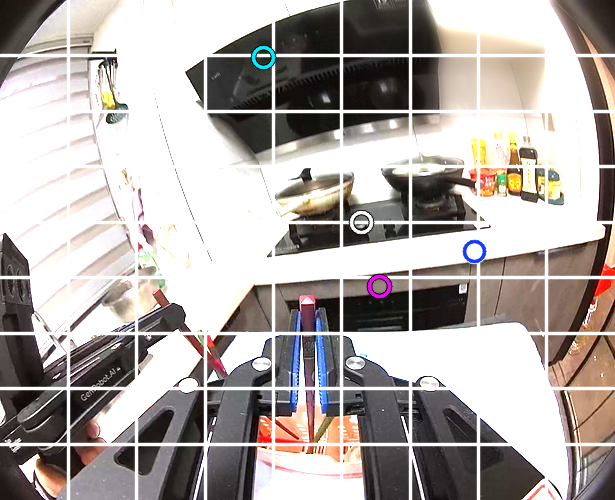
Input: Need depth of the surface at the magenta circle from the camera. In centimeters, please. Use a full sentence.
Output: From the lens, the surface at the magenta circle is about 66.1 centimetres away.
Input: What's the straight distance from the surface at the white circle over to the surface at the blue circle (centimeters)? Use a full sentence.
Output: A straight line from the surface at the white circle to the surface at the blue circle would be 44.2 centimetres long.
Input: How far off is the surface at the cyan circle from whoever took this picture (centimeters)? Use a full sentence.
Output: The camera is separated from the surface at the cyan circle by 57.6 centimetres.
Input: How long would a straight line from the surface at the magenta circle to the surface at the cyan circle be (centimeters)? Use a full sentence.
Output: Between the surface at the magenta circle and the surface at the cyan circle, the distance is 83.5 centimetres.
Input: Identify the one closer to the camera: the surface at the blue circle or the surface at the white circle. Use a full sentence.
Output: Between the surface at the blue circle and the surface at the white circle, the one closer to the camera is the surface at the blue circle.
